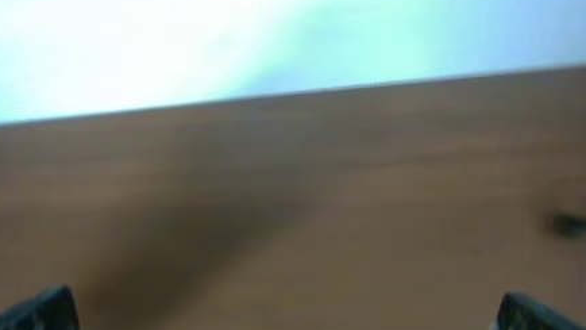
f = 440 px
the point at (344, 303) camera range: 39.4 cm
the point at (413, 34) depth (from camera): 44.3 cm
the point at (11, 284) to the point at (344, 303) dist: 40.1 cm
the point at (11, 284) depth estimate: 51.7 cm
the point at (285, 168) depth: 48.9 cm
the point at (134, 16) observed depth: 46.8 cm
